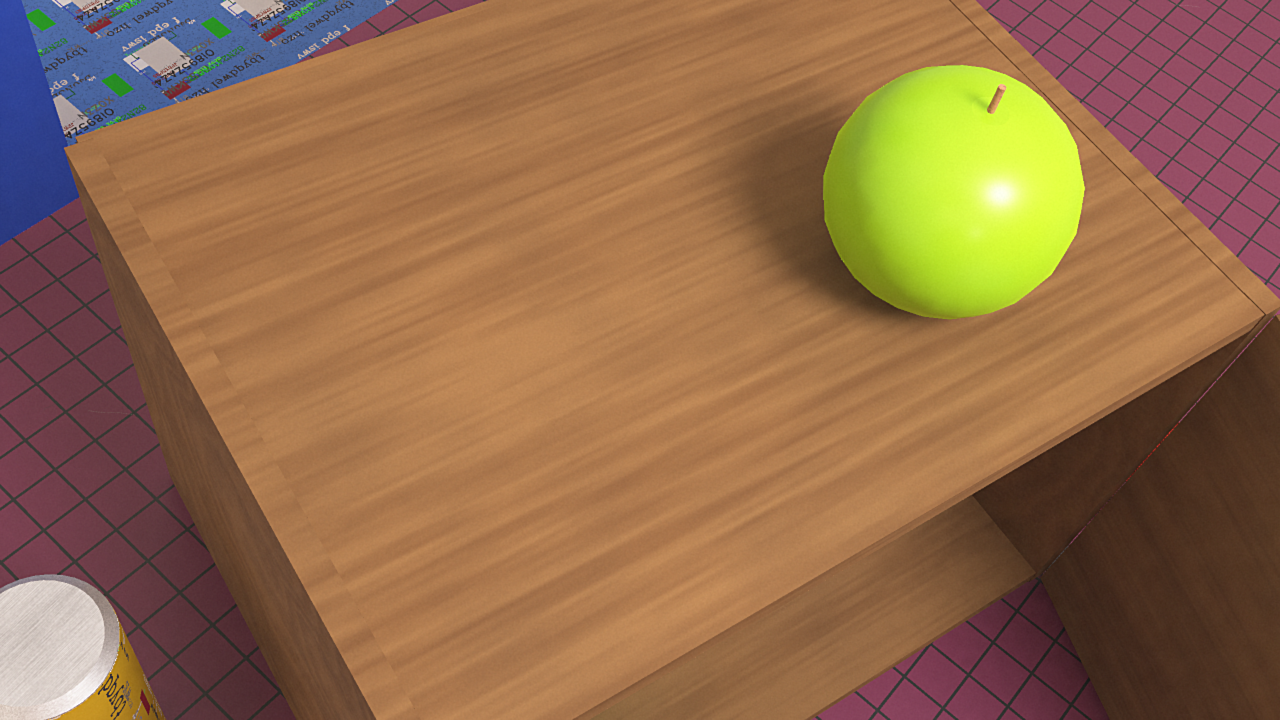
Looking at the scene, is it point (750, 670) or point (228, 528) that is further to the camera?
point (750, 670)

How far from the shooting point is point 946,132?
408 mm

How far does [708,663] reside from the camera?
0.617 metres

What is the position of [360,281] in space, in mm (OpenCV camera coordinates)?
(-91, -25, 440)

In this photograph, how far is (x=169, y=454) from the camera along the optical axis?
1.950 ft

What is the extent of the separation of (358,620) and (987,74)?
9.95 inches

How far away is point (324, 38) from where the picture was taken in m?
2.033

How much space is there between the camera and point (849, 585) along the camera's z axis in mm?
648

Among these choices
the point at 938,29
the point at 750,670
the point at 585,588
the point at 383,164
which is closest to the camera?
the point at 585,588

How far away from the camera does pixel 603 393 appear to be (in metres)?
0.429

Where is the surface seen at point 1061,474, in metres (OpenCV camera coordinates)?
(0.192, 0.052, 0.617)

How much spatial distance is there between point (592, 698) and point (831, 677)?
27.2 centimetres

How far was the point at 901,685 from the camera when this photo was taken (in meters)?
0.634

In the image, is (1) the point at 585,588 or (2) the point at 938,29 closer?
(1) the point at 585,588

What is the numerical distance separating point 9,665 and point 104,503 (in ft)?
0.613

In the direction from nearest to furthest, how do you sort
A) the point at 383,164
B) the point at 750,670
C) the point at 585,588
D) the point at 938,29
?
the point at 585,588, the point at 383,164, the point at 938,29, the point at 750,670

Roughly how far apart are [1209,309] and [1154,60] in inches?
18.85

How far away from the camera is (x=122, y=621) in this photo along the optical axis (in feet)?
1.975

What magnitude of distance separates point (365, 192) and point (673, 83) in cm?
12.5

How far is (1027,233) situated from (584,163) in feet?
0.516

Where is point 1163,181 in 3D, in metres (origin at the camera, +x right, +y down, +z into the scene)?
(0.324, -0.111, 0.840)

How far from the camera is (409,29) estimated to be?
0.506m

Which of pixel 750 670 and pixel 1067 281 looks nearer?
pixel 1067 281
